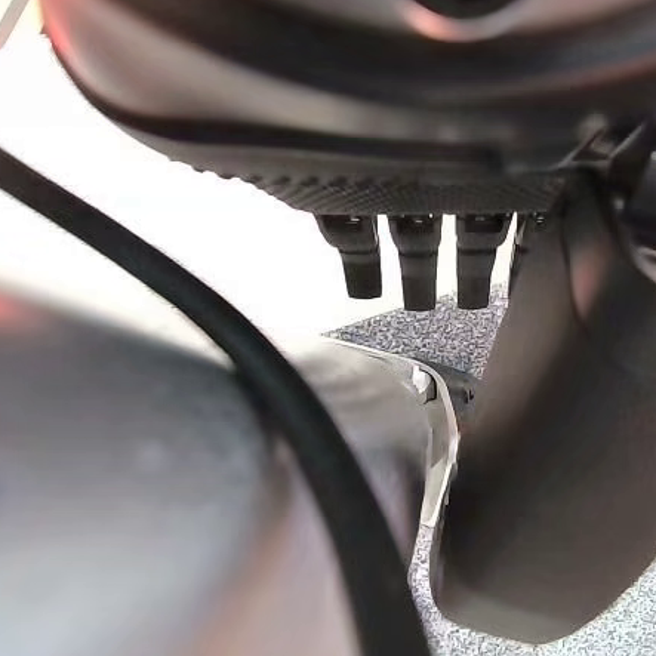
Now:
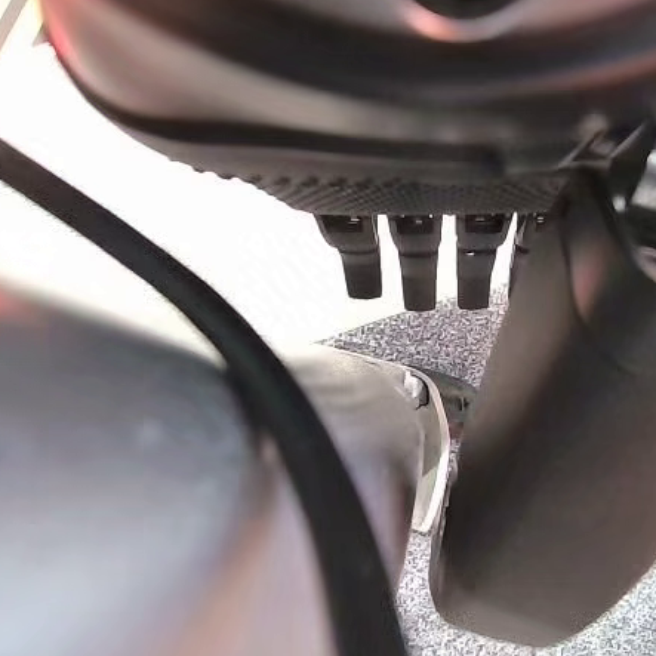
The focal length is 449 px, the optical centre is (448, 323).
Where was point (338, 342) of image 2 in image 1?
[344, 334]
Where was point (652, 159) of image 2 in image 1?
moved
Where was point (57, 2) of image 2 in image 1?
on the gripper
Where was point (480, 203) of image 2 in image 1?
on the gripper
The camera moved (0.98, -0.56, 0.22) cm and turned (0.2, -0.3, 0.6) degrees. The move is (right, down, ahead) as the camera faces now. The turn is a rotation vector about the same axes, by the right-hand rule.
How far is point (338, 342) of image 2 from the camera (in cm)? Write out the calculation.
Match in image 1: (344, 334)
Lens distortion: small
Corrected for the turn = (344, 334) rotated by (-0.2, 0.3, -0.6) degrees = (347, 337)
Shift in x = 347 - 338 = 9 px, too small to triangulate
Depth ≈ 53.3 cm
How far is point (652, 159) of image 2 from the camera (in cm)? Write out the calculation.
Match in image 1: it moved, so can't triangulate
Depth ≈ 5.6 cm
